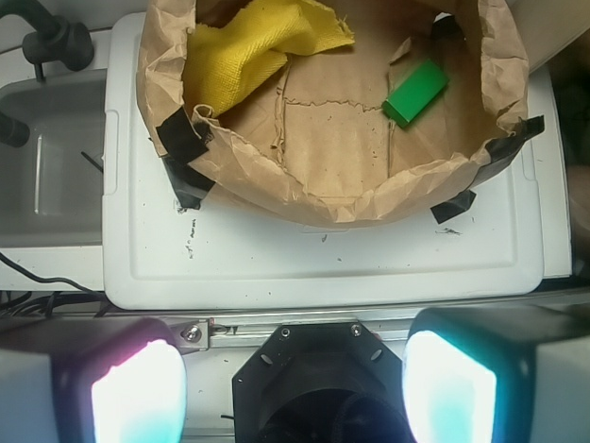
Looking through the camera, point [346, 86] is about 0.299 meters away.
Measured from the camera, point [361, 242] is 0.284 meters away.
The estimated depth of point [360, 91] from the camera is 0.299 meters.
A straight line from point [360, 91] to point [400, 161] would be 0.079 meters long.
